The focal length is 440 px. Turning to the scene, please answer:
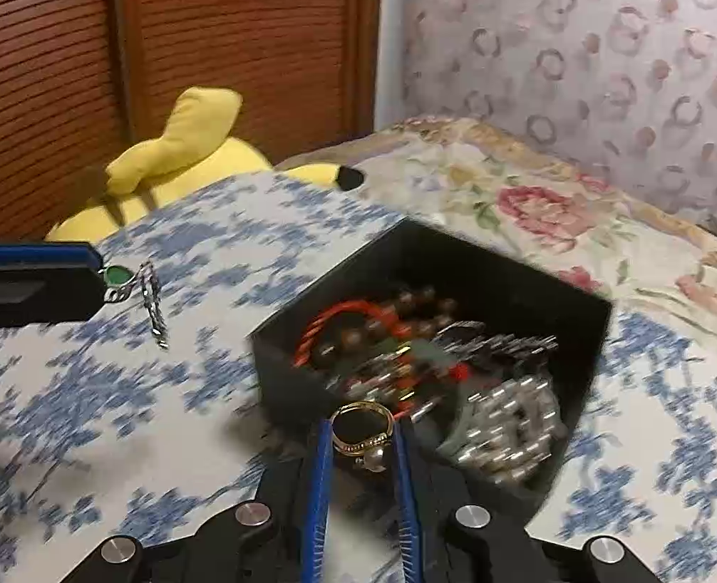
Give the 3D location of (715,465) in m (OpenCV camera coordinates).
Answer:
(0.204, 0.094, 0.173)

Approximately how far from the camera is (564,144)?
1797mm

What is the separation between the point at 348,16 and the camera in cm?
110.7

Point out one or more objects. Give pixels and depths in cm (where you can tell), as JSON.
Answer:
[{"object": "gold ring", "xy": [361, 423]}, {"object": "yellow plush toy", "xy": [179, 163], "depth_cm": 60.7}, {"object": "silver chain", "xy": [119, 275]}, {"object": "slatted wooden door", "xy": [8, 21]}, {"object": "black open box", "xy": [507, 277], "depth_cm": 22.6}]

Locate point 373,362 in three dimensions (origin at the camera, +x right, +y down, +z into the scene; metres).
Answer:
(0.007, 0.034, 0.209)

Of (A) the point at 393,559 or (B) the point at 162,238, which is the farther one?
(B) the point at 162,238

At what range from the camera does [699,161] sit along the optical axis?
1.41 metres

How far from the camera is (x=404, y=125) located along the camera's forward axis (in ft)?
4.37

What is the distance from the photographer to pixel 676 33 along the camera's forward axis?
1213 millimetres

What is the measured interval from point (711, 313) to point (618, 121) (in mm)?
1235

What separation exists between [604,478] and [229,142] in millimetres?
687

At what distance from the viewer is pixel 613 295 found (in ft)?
2.49

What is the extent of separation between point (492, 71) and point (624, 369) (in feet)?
6.50

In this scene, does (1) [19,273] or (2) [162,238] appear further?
(2) [162,238]

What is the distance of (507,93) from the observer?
72.50 inches

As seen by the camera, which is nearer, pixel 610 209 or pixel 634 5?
pixel 610 209

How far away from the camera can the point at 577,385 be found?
0.19m

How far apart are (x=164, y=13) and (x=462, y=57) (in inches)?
62.50
